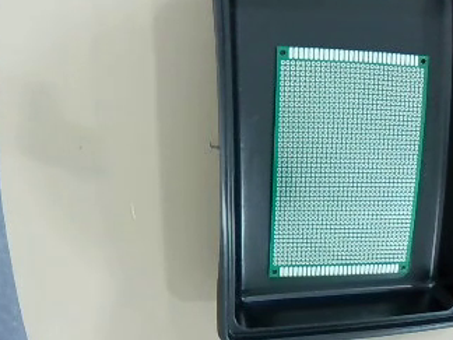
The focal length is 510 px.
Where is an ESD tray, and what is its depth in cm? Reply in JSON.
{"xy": [228, 157], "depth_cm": 21.4}
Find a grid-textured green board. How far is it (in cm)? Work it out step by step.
Position in the image: (350, 163)
Opposite edges: (345, 274), (352, 50)
Size in pixels = √((352 - 345)² + (274 - 50)²) = 224 px
Real size ≈ 11.9 cm
Depth = focal length × real size / size in pixels = 510 × 11.9 / 224 = 27.1 cm
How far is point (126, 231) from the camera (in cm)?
25.7
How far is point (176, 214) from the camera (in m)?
0.26
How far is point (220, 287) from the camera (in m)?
0.23
